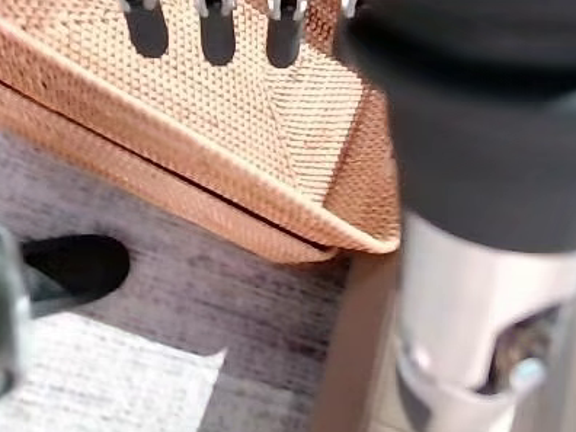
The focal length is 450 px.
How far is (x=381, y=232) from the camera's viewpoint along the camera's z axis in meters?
0.412

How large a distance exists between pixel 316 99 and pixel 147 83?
0.195 metres

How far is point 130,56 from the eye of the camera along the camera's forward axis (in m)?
0.432

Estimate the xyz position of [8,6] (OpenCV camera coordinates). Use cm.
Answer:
(-23.5, -17.6, 36.8)

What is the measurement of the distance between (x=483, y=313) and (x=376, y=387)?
10.27 inches

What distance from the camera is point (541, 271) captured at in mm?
89

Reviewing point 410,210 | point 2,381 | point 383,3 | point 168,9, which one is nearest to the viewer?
point 383,3

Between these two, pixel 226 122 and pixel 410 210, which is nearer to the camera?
pixel 410 210

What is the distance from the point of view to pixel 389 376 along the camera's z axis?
0.341m

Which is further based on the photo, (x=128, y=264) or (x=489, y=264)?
(x=128, y=264)

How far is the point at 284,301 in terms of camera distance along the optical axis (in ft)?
1.760

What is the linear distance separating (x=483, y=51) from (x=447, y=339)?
0.067 metres

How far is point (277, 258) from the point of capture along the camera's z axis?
0.520 meters

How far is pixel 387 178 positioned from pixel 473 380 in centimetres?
34.6

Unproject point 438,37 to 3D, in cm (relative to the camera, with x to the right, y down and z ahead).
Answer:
(2.2, -2.6, 6.6)

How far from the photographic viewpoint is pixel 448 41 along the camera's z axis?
0.066 metres

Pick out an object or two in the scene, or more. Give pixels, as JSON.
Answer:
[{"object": "basket", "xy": [226, 115]}]

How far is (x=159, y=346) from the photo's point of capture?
469 mm
